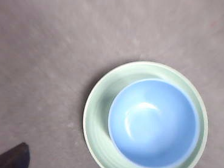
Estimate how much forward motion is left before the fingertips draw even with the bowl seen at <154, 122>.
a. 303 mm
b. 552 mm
a
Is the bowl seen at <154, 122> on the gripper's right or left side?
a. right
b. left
a
